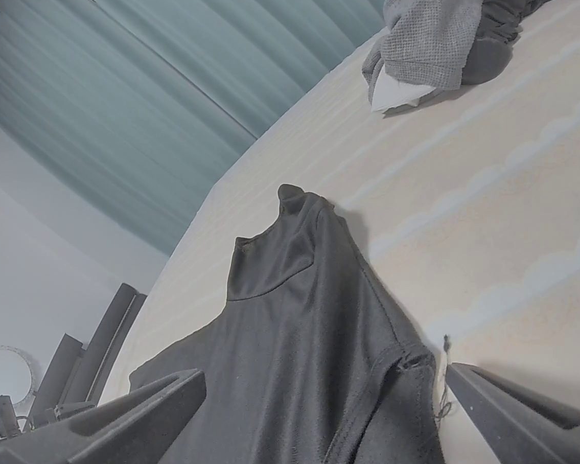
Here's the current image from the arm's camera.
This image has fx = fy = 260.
From this vantage point, how far off is point column 293, row 100 in metres? Leave out the unit. 1.4
If I'm looking through this camera, how far away is point column 239, row 113 in metres? Leave out the unit. 1.5
Depth to point column 192, row 161, please. In metres, please. Leave out the unit. 1.8
Depth reading at point column 269, row 373 in metres? Leave out the unit. 0.2
